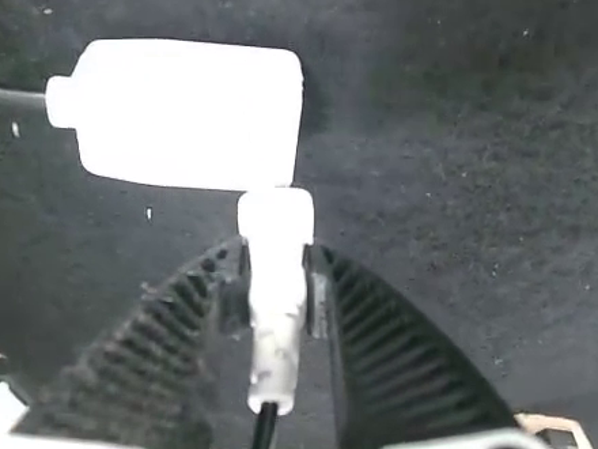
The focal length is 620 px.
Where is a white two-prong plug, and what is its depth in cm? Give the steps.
Location: (276, 300)
Edges: (275, 188), (275, 402)
Span in the image = 402 - 188 = 214 px
True span ≈ 4.4 cm
Distance = focal length * true span / span in the image = 620 * 4.4 / 214 = 12.7 cm
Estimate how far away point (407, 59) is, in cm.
14.5
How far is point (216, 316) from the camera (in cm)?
10.9
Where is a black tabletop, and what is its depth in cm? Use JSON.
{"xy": [536, 59], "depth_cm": 14.6}
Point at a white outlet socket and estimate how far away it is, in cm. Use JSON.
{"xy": [188, 114], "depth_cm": 13.3}
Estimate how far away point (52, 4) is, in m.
0.135
